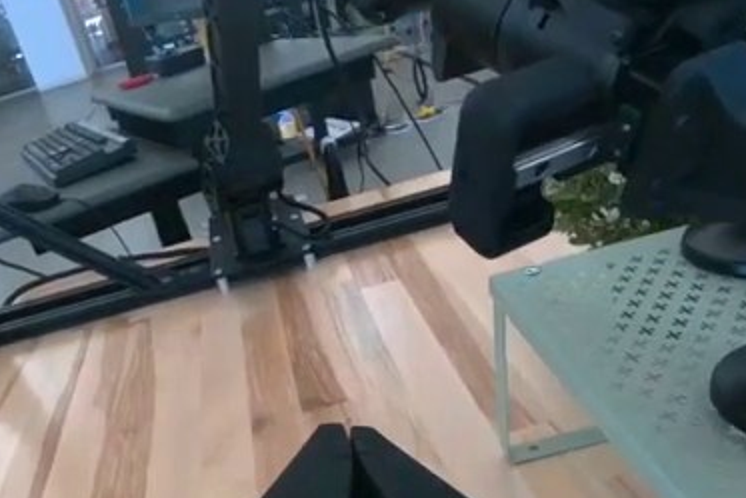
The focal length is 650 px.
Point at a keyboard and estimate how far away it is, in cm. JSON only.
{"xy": [79, 149], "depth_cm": 111.9}
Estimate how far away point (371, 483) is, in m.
0.084
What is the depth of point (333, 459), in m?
0.090
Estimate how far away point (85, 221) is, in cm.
96.2
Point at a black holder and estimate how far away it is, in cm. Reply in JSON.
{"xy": [733, 249], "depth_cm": 31.7}
